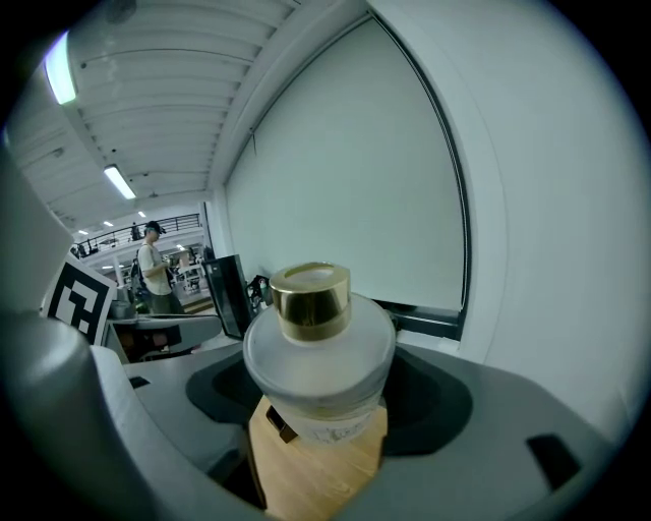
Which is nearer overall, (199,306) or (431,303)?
(431,303)

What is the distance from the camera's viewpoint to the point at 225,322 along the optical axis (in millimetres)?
1718

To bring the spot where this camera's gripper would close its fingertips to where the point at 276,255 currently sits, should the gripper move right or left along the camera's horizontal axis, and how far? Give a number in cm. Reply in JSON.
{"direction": "left", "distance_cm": 52.9}

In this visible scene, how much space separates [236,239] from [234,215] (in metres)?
0.464

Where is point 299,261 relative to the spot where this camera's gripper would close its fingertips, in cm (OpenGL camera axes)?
(-21.4, 7.4, -126.0)

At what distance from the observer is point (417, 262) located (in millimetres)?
687

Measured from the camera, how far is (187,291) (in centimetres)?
343.0

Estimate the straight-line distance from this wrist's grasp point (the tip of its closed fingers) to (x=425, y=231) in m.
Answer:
0.736

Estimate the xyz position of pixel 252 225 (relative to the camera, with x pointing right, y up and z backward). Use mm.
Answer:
(-984, 523, -1980)

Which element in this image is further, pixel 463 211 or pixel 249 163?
pixel 249 163

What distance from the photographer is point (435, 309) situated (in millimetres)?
874

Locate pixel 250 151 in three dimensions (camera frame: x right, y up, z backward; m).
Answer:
(-0.973, 1.489, -1.663)

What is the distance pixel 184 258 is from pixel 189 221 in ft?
5.331

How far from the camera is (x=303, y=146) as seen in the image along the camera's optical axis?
3.346ft

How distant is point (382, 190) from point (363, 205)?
0.443 ft

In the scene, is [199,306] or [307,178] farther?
[199,306]

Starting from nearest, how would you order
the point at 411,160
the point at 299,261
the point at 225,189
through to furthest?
the point at 411,160 → the point at 299,261 → the point at 225,189

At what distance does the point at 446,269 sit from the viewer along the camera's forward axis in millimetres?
599

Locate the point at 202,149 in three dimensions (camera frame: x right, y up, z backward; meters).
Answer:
(-2.082, 1.965, -1.866)

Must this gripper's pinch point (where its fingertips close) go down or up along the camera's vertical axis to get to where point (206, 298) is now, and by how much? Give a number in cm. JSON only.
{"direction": "down", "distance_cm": 79.8}

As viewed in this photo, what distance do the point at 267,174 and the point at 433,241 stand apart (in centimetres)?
164.8

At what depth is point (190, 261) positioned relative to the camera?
3.647 meters

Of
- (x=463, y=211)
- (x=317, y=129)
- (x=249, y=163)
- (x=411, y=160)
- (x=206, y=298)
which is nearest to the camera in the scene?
(x=463, y=211)

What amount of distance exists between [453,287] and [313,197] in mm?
1020

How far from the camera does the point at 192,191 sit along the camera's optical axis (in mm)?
3007

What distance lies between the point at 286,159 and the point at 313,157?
1.227 ft

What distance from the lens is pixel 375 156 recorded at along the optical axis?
2.276 feet
